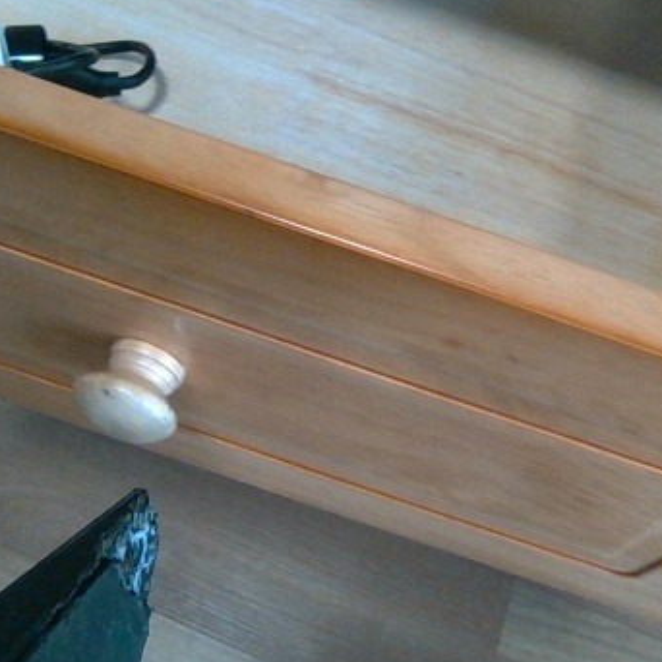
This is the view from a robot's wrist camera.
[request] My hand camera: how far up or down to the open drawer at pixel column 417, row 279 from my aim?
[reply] up: 0.4 inches
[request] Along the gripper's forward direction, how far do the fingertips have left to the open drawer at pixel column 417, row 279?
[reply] around 1.8 inches
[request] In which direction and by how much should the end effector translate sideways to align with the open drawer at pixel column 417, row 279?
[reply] left: 0.2 inches
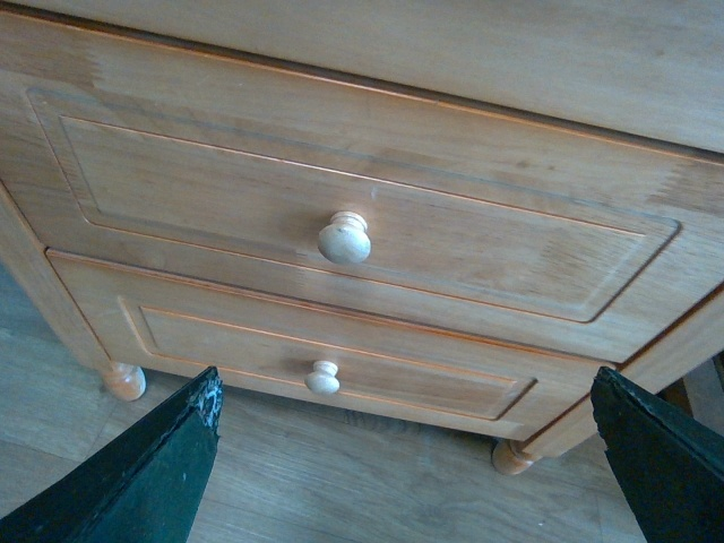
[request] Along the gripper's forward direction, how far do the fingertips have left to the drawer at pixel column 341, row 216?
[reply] around 4.8 inches
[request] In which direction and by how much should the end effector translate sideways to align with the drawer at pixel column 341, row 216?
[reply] left: 0.7 inches
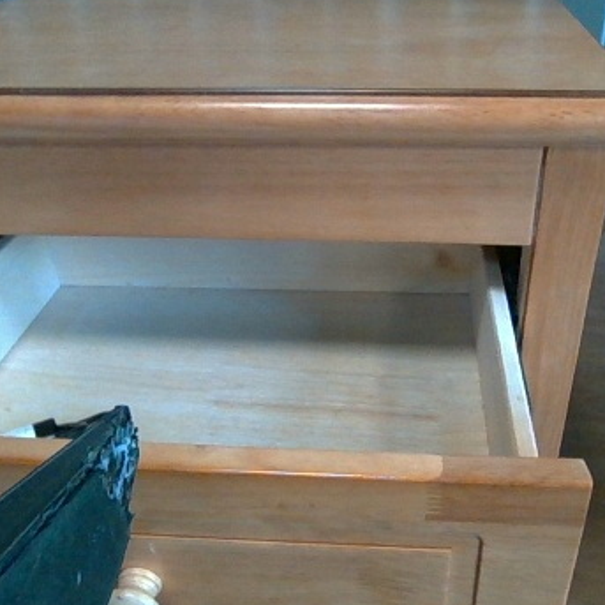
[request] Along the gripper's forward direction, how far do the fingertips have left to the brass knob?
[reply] around 4.0 inches
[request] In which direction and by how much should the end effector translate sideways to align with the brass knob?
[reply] left: 3.8 inches
